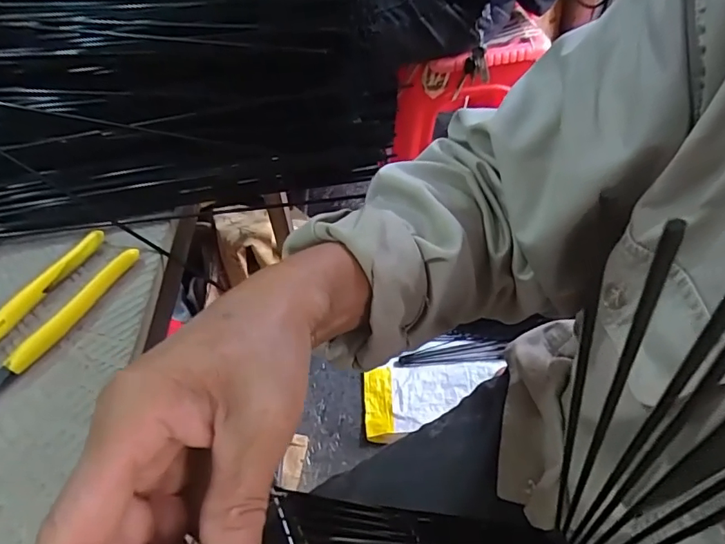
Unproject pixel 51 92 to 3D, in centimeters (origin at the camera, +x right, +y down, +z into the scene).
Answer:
(-23.5, -13.6, 35.9)

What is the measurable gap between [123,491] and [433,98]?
1045mm

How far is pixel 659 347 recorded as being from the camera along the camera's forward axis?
0.752ft

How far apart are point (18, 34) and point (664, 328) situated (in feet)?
1.549

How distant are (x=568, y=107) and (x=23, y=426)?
34.7 centimetres

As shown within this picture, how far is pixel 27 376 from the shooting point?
0.291 meters

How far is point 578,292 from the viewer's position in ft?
0.990

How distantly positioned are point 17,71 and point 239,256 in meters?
0.690

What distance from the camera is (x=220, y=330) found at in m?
0.166

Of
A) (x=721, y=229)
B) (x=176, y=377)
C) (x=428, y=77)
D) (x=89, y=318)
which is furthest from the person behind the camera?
(x=428, y=77)

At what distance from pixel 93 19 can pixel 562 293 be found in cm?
39.5

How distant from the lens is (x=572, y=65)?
26.1cm

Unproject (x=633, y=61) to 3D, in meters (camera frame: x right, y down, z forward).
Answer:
(0.121, -0.094, 0.230)

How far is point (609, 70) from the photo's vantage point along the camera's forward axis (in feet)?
0.798

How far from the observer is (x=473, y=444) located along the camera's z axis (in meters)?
0.422

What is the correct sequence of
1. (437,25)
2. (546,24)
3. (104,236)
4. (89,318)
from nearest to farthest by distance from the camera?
(89,318)
(104,236)
(437,25)
(546,24)

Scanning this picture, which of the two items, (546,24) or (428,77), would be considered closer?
(428,77)

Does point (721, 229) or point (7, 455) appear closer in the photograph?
point (721, 229)

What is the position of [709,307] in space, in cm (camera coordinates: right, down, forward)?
(14.5, 1.5, 21.7)

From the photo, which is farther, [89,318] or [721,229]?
[89,318]

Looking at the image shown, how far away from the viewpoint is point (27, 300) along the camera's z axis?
313 mm

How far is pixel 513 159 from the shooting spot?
0.895ft

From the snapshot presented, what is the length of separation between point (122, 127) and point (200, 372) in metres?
0.275
